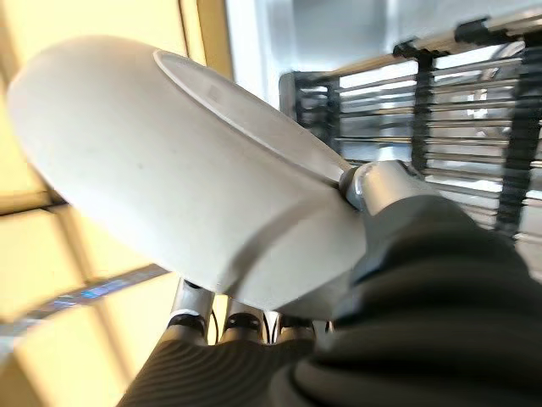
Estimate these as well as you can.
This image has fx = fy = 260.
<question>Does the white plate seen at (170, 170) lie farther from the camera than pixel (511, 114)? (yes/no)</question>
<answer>no</answer>
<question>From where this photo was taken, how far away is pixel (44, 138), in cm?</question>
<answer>Maybe 7.6 cm.</answer>
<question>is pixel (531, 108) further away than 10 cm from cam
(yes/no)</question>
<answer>yes</answer>
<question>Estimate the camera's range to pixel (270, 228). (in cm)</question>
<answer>Roughly 7.5 cm.</answer>
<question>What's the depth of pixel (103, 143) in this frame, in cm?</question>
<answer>Somewhere near 7.3 cm.</answer>
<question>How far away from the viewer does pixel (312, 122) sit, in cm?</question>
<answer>Somewhere near 33.1 cm.</answer>
